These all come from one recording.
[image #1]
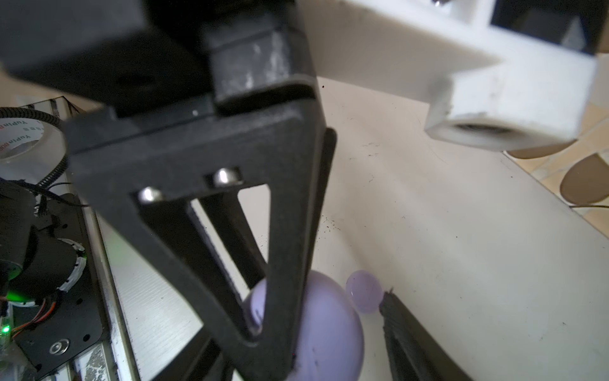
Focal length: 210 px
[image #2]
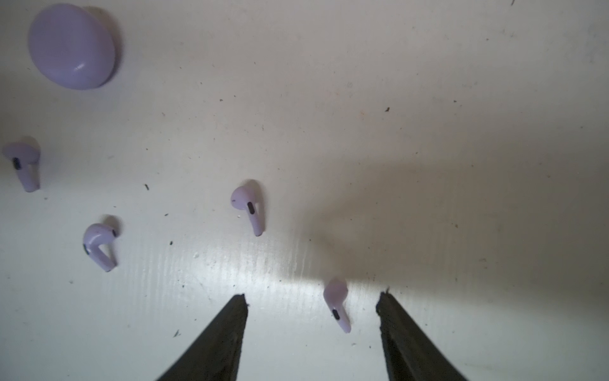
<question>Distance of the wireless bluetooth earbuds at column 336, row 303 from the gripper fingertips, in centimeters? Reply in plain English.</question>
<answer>approx 5.0 centimetres</answer>
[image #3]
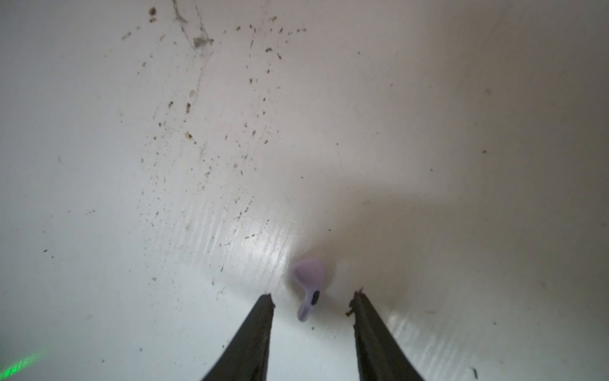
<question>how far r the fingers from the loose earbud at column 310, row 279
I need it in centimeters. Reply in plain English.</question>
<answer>roughly 1.2 centimetres</answer>
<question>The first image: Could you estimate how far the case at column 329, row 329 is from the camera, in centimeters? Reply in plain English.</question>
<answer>It's roughly 7.5 centimetres from the lens.</answer>
